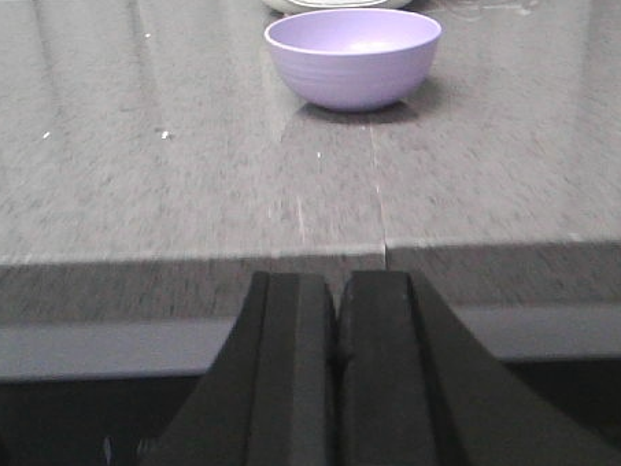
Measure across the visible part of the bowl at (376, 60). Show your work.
Actual size ≈ 11.5 cm
Endpoints: (273, 60), (432, 60)
Apparent size = 432 − 273 = 159 px
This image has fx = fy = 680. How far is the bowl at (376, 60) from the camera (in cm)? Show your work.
Distance from the camera = focal length × actual size ÷ apparent size = 680 × 11.5 ÷ 159 = 49.2 cm
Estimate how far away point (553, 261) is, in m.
0.352
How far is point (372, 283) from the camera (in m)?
0.113
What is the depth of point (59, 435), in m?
0.412
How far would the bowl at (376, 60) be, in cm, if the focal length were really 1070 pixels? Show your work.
Distance from the camera = focal length × actual size ÷ apparent size = 1070 × 11.5 ÷ 159 = 77.4 cm
